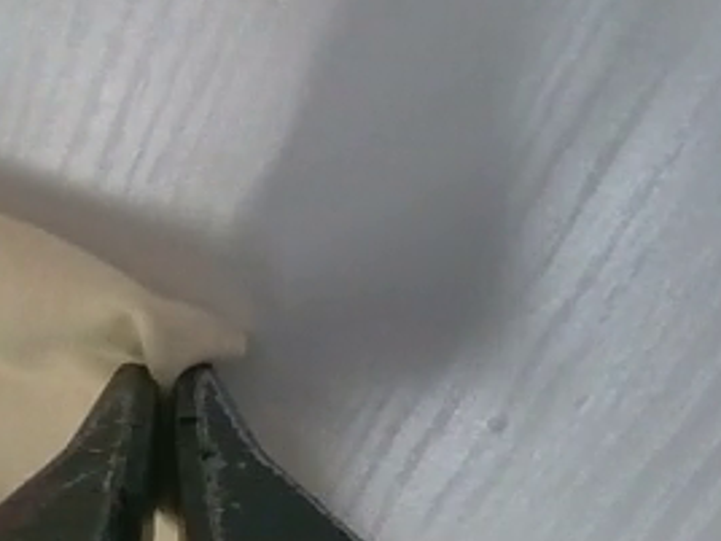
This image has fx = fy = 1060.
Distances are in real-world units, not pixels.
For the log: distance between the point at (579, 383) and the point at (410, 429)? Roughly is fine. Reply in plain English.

In the real scene, the point at (579, 383) and the point at (410, 429) are separated by 2 centimetres, point to point.

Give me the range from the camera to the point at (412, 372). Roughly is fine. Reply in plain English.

In this image, the depth of the point at (412, 372) is roughly 15 centimetres.

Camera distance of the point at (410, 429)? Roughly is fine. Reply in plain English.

The point at (410, 429) has a depth from the camera of 15 centimetres.

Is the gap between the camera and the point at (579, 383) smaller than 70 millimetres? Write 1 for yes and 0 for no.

0

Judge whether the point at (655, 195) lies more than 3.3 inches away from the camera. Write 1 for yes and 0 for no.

1

